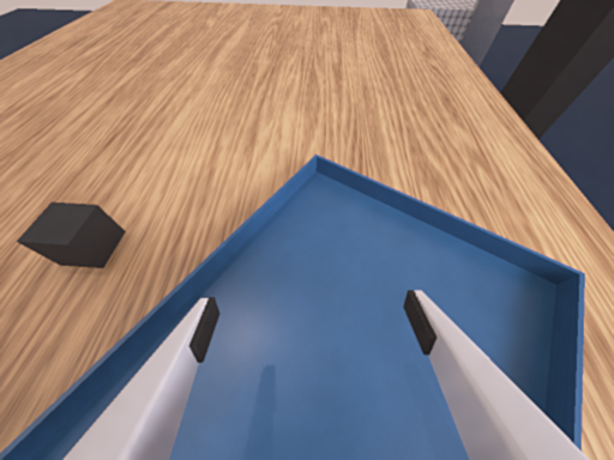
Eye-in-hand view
<question>Would you say the block located at <73, 235> lies more than 3in from where the camera is?</question>
<answer>yes</answer>
<question>Depth of the surface at <242, 31> from the viewer, in inches?</question>
<answer>18.0</answer>
<question>Looking at this photo, would you say the tray located at <342, 332> is nearer to the camera than the surface at <133, 163>?</question>
<answer>yes</answer>
